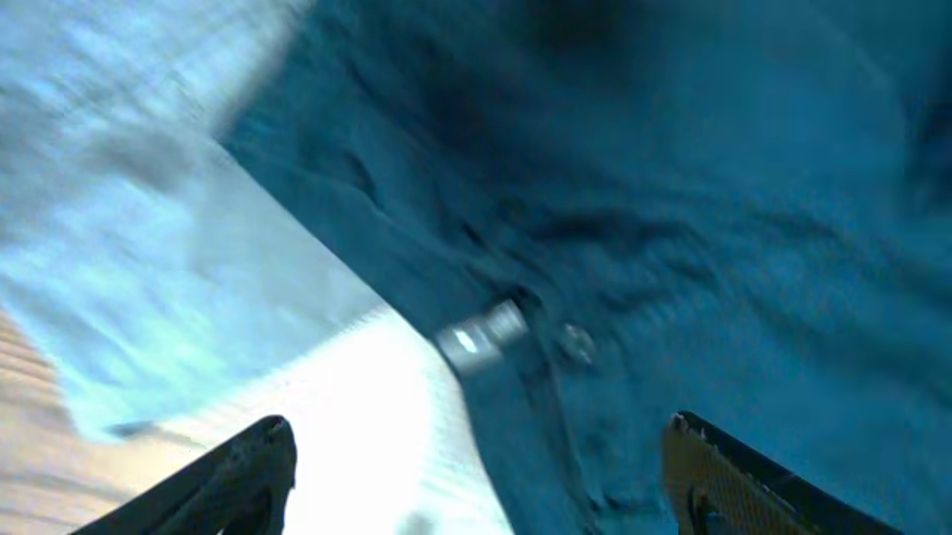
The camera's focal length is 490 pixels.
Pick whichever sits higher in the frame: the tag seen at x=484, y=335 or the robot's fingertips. the tag seen at x=484, y=335
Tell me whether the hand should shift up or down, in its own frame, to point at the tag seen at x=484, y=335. down
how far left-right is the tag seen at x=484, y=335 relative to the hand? right: 3 mm
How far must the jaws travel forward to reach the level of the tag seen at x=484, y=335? 171 mm
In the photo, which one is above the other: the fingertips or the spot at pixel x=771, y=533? the fingertips
